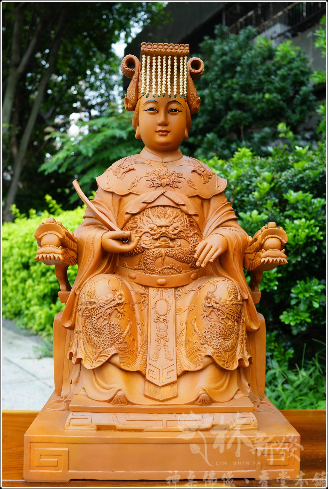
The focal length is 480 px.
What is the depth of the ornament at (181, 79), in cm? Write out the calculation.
Opposite edges: (181, 56), (180, 97)
True size ~ 9.1 cm
Size in the image = sqrt((181 - 180)**2 + (97 - 56)**2) = 41 px
Distance = focal length * true size / size in the image = 480 * 9.1 / 41 = 106.5 cm
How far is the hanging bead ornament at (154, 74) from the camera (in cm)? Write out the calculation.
Opposite edges: (153, 56), (153, 96)
True size ~ 8.8 cm
Size in the image = 96 - 56 = 40 px
Distance = focal length * true size / size in the image = 480 * 8.8 / 40 = 105.6 cm
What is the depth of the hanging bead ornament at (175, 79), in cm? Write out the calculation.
Opposite edges: (176, 56), (174, 97)
True size ~ 9.1 cm
Size in the image = sqrt((176 - 174)**2 + (97 - 56)**2) = 41 px
Distance = focal length * true size / size in the image = 480 * 9.1 / 41 = 106.5 cm
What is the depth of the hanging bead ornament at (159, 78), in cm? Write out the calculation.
Opposite edges: (159, 55), (159, 96)
True size ~ 8.9 cm
Size in the image = 96 - 55 = 41 px
Distance = focal length * true size / size in the image = 480 * 8.9 / 41 = 104.2 cm
